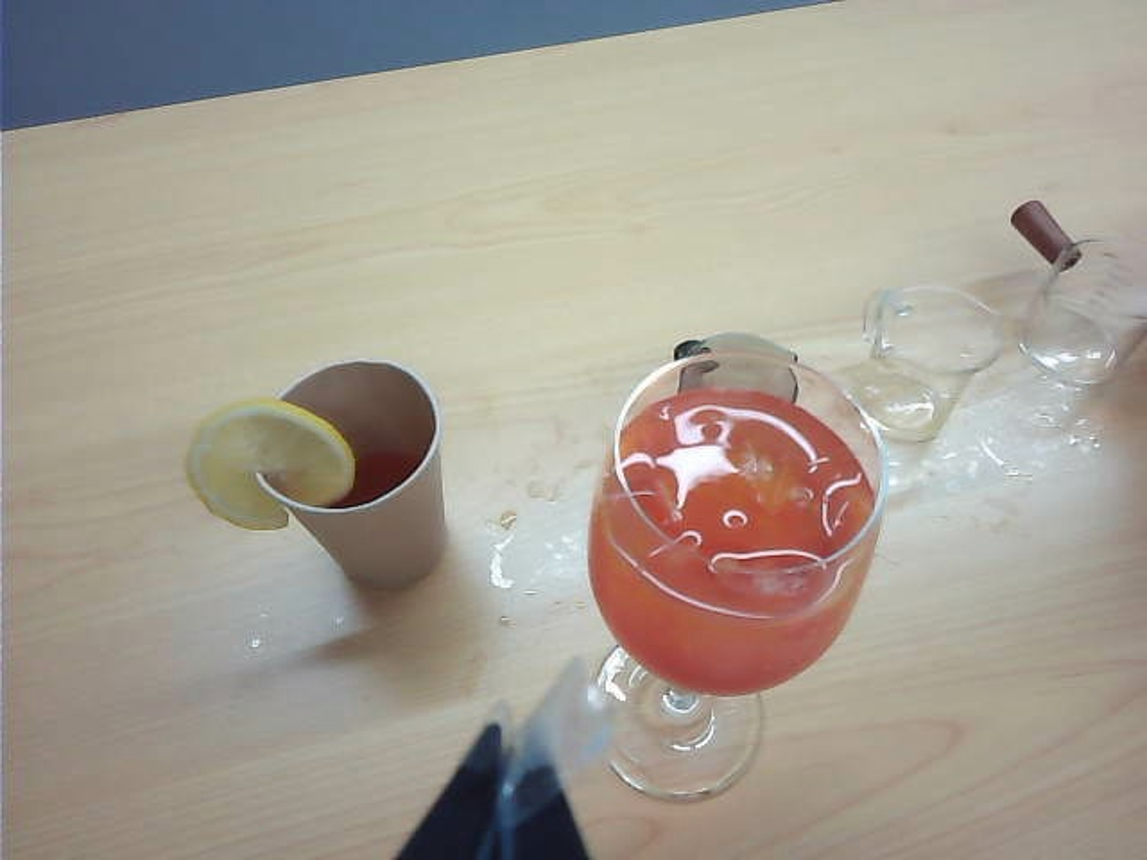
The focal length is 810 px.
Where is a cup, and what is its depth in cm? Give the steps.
Location: (934, 335)
Opposite edges: (866, 315), (964, 392)
Apparent size = √((964 − 866)² + (392 − 315)²) = 125 px
True size ≈ 7.2 cm
Distance from the camera = focal length × true size / apparent size = 810 × 7.2 / 125 = 46.7 cm
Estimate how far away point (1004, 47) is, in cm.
66.1
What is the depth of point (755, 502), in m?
0.207
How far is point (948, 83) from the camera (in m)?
0.631
